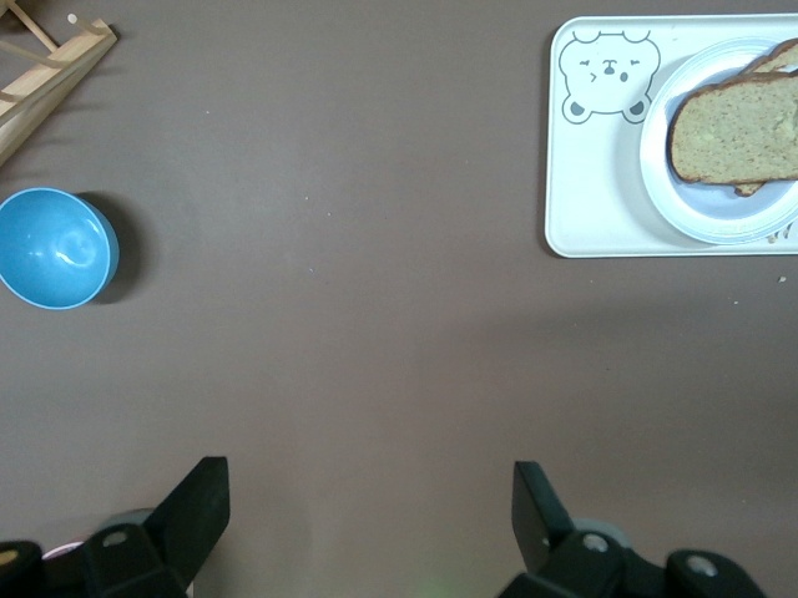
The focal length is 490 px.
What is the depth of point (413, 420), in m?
0.623
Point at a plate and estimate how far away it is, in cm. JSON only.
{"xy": [698, 216], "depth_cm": 57.7}
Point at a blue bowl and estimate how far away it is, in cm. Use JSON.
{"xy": [50, 247], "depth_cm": 56.6}
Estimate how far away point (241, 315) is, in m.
0.598
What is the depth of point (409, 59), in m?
0.547
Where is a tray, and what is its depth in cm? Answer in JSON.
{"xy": [599, 187], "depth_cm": 57.2}
